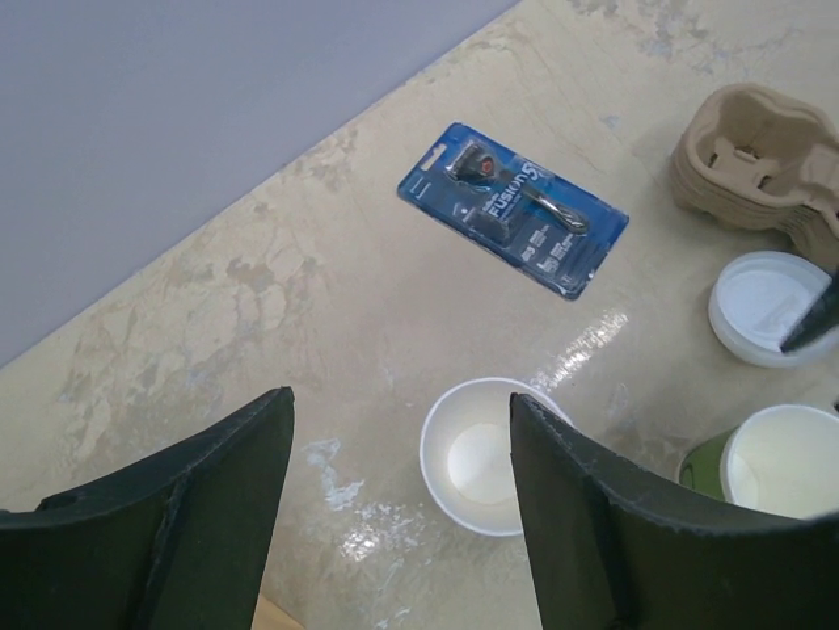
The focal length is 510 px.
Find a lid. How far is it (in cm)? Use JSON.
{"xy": [774, 305], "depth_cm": 40.8}
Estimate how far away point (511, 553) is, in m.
0.383
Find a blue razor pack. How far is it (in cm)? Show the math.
Position in the image: (514, 208)
Edges: (425, 152), (602, 261)
Size in the image = √((602 - 425)² + (261 - 152)²) = 208 px
True size ≈ 19.9 cm
Distance from the camera = focal length × true size / size in the image = 510 × 19.9 / 208 = 48.8 cm
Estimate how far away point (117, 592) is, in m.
0.062
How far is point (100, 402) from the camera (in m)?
0.436
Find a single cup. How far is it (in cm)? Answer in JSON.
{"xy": [787, 460], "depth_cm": 35.3}
